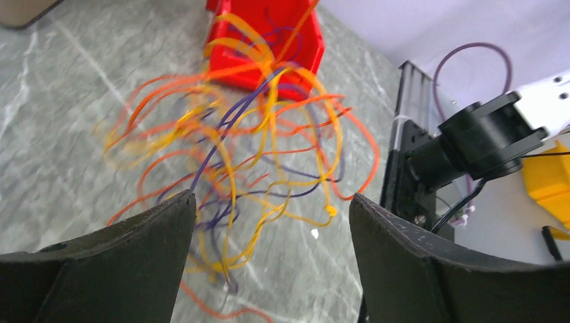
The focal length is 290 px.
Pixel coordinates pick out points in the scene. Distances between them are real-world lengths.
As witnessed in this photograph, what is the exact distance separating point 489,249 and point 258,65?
433 mm

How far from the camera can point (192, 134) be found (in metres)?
0.288

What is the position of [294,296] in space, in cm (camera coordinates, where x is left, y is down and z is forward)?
(-0.9, 12.0, 26.2)

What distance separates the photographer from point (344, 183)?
358 mm

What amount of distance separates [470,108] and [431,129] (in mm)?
189

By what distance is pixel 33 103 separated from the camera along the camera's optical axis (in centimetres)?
23.1

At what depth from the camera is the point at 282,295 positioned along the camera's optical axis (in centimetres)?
25.7

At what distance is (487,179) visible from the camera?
13.38 inches

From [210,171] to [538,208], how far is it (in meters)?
0.671

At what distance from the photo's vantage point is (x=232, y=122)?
31.8 cm

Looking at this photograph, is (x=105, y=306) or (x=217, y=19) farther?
(x=217, y=19)

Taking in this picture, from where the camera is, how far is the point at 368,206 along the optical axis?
0.118 meters

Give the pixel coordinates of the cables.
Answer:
[249, 134]

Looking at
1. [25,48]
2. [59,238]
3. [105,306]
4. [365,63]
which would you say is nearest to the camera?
[105,306]

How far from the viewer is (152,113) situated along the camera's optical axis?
10.90 inches

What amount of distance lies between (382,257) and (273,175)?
0.219m

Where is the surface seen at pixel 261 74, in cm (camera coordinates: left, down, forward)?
(2.5, -9.8, 32.0)

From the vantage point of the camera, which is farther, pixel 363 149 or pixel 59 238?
pixel 363 149
